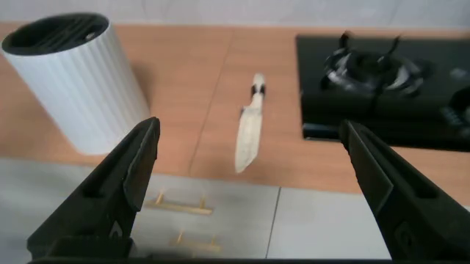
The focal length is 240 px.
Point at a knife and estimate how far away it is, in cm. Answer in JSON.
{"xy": [252, 116], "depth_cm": 46.9}
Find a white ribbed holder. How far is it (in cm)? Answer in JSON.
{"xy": [78, 79], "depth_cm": 34.3}
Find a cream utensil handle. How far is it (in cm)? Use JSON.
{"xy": [162, 204], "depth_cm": 58.0}
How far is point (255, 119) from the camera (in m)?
0.466
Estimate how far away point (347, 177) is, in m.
0.395
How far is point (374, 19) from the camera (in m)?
0.753
